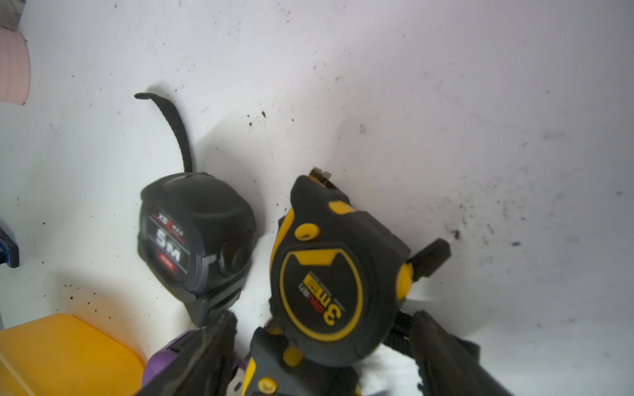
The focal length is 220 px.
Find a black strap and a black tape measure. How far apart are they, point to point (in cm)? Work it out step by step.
Black strap: pixel (166, 106), depth ≈ 16.5 cm
Black tape measure: pixel (196, 231), depth ≈ 11.0 cm
Offset across the image ≈ 9.5 cm
Depth offset = 16.5 − 11.0 = 5.5 cm
Distance = √(offset across the image² + depth offset²) = √(9.5² + 5.5²) = 11.0 cm
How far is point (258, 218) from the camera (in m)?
0.14
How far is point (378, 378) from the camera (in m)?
0.12
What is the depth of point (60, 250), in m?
0.29
